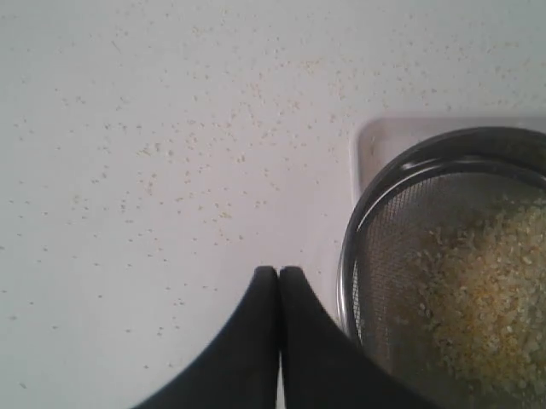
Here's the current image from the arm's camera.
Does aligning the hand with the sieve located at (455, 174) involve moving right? Yes.
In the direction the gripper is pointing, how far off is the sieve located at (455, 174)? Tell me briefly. 18.4 cm or so.
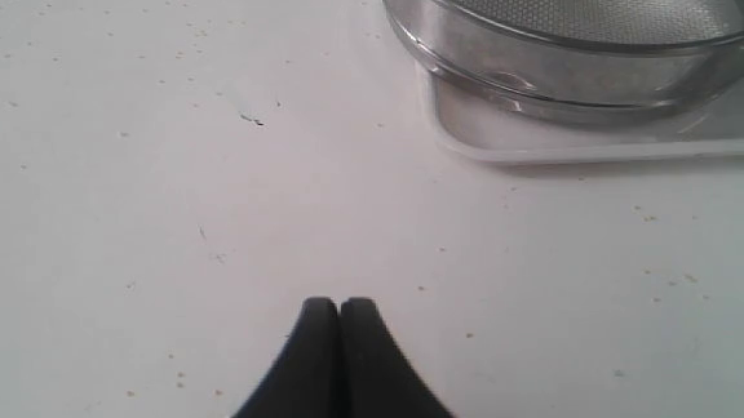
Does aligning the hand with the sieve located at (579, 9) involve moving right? Yes.
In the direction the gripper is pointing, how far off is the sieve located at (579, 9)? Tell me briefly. 24.7 cm or so.
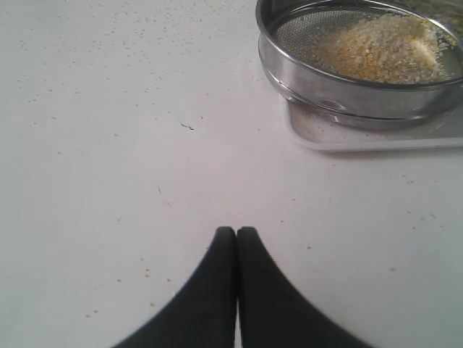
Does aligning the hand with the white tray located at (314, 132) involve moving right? Yes.
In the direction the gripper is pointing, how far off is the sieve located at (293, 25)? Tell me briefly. 30.9 cm or so.
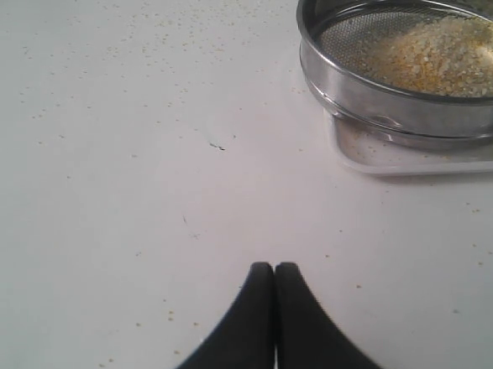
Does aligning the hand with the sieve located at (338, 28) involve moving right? Yes.
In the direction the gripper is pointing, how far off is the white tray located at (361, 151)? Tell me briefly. 19.5 cm or so.
